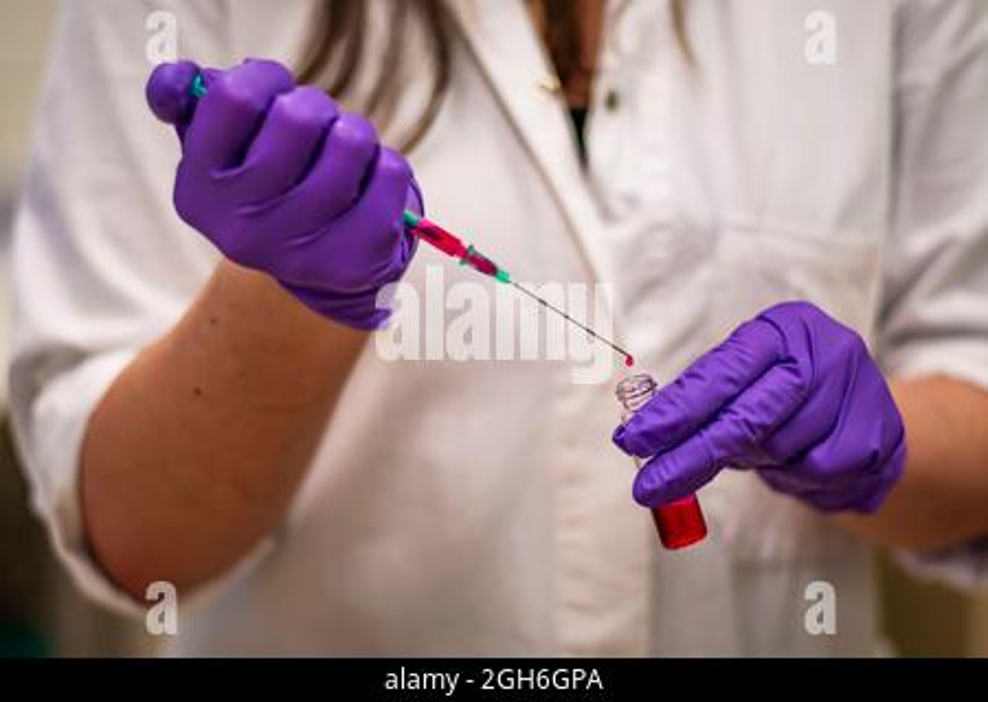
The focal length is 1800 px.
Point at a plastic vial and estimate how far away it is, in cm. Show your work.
Location: (672, 514)
Opposite edges: (629, 378), (688, 545)
Size in pixels = √((688 - 629)² + (545 - 378)²) = 177 px
True size ≈ 6.3 cm
Distance = focal length · true size / size in pixels = 1800 · 6.3 / 177 = 64.1 cm
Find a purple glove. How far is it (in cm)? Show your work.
Location: (773, 417)
Opposite edges: (615, 433), (894, 406)
Size in pixels = √((894 - 615)² + (433 - 406)²) = 280 px
True size ≈ 10.1 cm
Distance = focal length · true size / size in pixels = 1800 · 10.1 / 280 = 64.9 cm
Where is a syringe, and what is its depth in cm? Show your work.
Location: (470, 255)
Opposite edges: (194, 84), (633, 360)
Size in pixels = √((633 - 194)² + (360 - 84)²) = 519 px
True size ≈ 18.2 cm
Distance = focal length · true size / size in pixels = 1800 · 18.2 / 519 = 63.1 cm
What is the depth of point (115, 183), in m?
0.732
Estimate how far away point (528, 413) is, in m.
0.740
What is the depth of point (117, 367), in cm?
73.9
